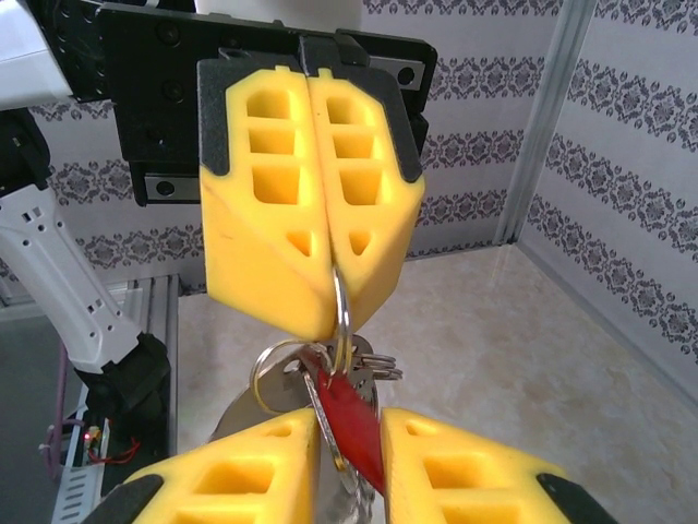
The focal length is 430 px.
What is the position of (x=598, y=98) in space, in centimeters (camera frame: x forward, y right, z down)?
(73.7, 43.2, -29.1)

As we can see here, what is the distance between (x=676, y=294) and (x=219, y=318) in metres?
0.733

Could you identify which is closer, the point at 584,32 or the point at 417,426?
the point at 417,426

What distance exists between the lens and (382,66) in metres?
0.143

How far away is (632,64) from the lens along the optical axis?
0.670m

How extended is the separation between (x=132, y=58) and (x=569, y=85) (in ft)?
2.844

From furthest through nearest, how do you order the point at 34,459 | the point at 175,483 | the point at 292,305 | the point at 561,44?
the point at 561,44 > the point at 34,459 > the point at 292,305 > the point at 175,483

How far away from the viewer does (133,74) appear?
11.8 cm

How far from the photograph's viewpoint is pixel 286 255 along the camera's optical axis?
3.27 inches

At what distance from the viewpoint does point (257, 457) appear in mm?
71

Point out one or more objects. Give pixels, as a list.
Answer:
- red key (347,419)

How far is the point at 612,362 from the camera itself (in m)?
0.682

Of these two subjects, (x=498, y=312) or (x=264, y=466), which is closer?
(x=264, y=466)

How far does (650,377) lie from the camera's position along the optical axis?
0.662 meters

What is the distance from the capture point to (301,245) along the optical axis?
0.288 ft

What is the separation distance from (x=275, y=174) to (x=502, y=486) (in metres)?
0.072

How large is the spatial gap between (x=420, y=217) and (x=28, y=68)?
29.64 inches

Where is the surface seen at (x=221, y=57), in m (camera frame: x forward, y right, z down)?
(0.115, -0.034, -0.057)
